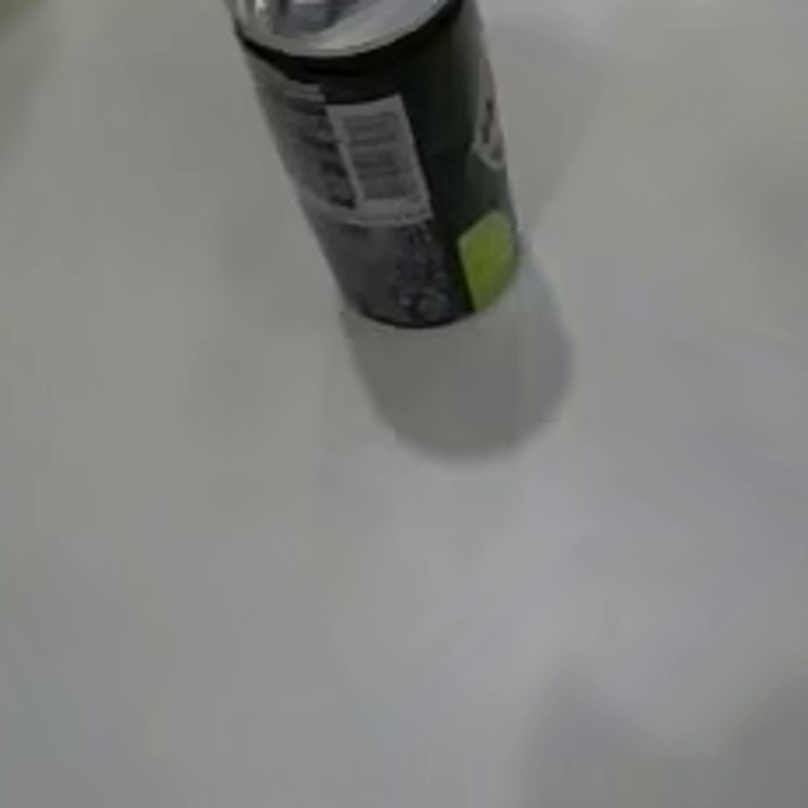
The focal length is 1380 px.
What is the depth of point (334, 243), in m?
0.342
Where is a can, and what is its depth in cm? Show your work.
Pixel: (362, 33)
Opposite edges: (274, 138), (487, 67)
Apparent span = sqrt((487 - 274)^2 + (138 - 67)^2) = 225 px
True span: about 5.0 cm
Depth = focal length * true span / apparent span = 1380 * 5.0 / 225 = 30.7 cm
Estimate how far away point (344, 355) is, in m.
0.370
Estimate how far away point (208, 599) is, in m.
0.342
